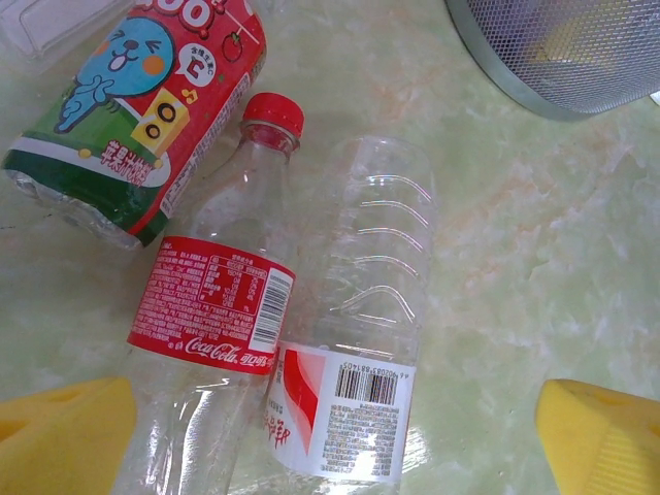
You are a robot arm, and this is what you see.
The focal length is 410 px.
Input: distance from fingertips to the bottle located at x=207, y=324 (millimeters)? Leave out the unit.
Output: 74
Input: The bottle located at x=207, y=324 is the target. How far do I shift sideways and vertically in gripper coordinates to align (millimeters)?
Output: left: 48; down: 27
